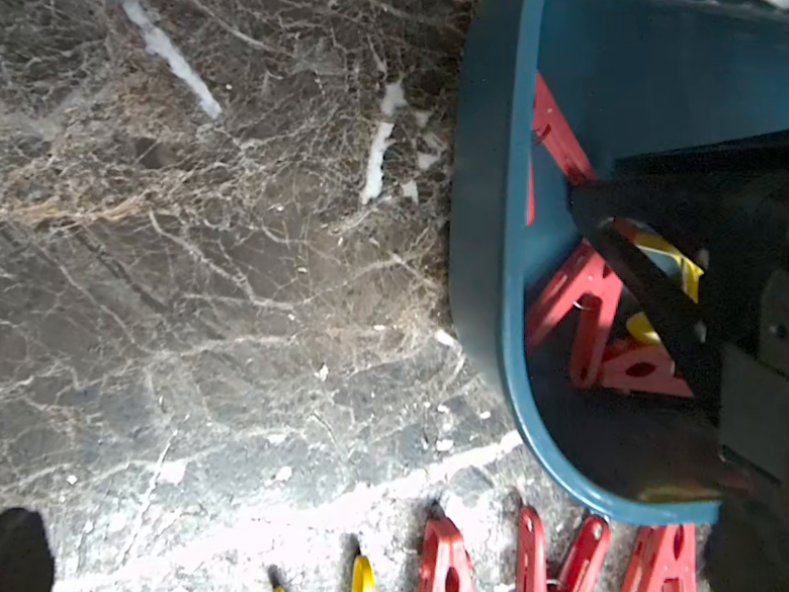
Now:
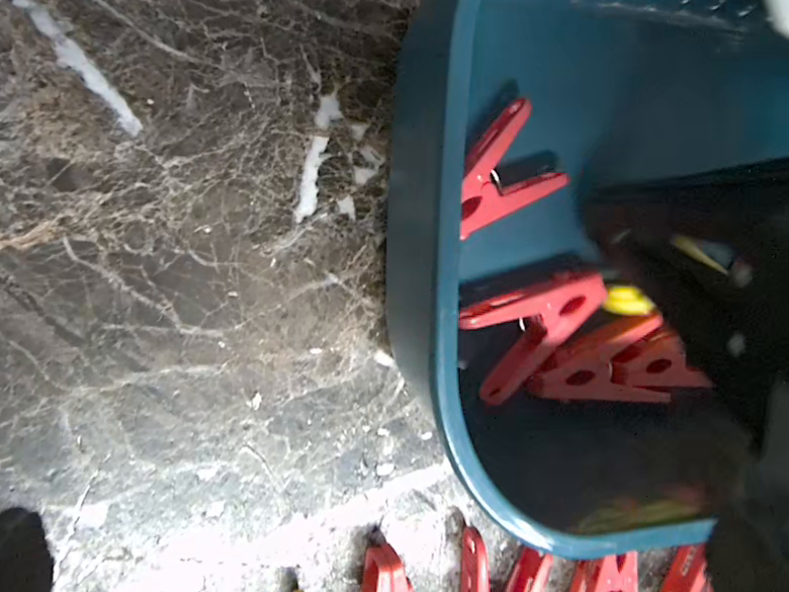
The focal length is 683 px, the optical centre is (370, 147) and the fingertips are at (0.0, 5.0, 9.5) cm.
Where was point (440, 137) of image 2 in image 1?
[507, 122]
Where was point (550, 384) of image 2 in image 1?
[610, 373]
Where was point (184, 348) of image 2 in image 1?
[257, 319]
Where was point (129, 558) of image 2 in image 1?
[205, 514]
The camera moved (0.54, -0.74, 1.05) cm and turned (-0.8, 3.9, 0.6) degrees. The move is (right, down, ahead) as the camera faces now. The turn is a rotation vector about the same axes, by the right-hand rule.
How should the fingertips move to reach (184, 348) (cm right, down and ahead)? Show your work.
In image 1: (257, 319)
Lens distortion: small
Without the rotation = (257, 319) rotated by (0.8, -3.9, -0.6) degrees = (211, 313)
Parallax in y = 313 - 348 = -35 px
Pixels from centre = 313 - 147 = 166 px
Depth = (focal length * move down - pixels from centre * move ahead) / parallax = (683 * (-0.74) - 166 * 1.05) / (-35) = (-505.42 - 174.3) / (-35) = -679.72 / (-35) = 19.4 cm
Right of the camera ≈ -5.3 cm
Down from the camera ≈ 5.4 cm
Offset = (right, down, depth) - fingertips = (-5.3, 5.4, 19.4) - (0.0, 5.0, 9.5) = (-5.3, 0.4, 9.9) cm
Between the fingers? no
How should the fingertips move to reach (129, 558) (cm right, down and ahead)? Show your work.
In image 1: (205, 514)
Lens distortion: small
Without the rotation = (205, 514) rotated by (0.8, -3.9, -0.6) degrees = (160, 511)
Parallax in y = 511 - 558 = -47 px
Pixels from centre = 511 - 147 = 364 px
Depth = (focal length * move down - pixels from centre * move ahead) / parallax = (683 * (-0.74) - 364 * 1.05) / (-47) = (-505.42 - 382.2) / (-47) = -887.62 / (-47) = 18.9 cm
Right of the camera ≈ -6.7 cm
Down from the camera ≈ 10.7 cm
Offset = (right, down, depth) - fingertips = (-6.7, 10.7, 18.9) - (0.0, 5.0, 9.5) = (-6.7, 5.7, 9.4) cm
Between the fingers? no
